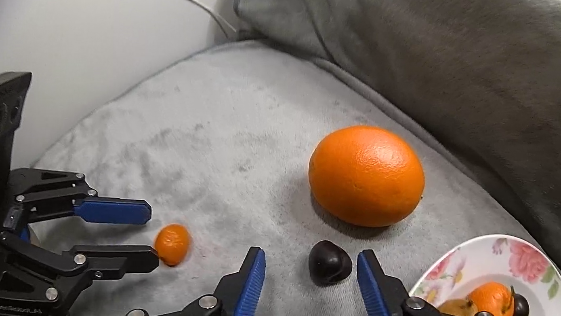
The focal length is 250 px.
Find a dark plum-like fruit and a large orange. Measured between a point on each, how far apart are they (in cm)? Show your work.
Dark plum-like fruit: pixel (330, 263), depth ≈ 13.7 cm
Large orange: pixel (366, 176), depth ≈ 13.5 cm
Offset across the image ≈ 5.3 cm
Depth offset = 13.7 − 13.5 = 0.2 cm
Straight-line distance = √(offset across the image² + depth offset²) = √(5.3² + 0.2²) = 5.3 cm
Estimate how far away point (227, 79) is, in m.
0.282
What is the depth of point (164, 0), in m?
0.236
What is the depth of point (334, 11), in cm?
23.1
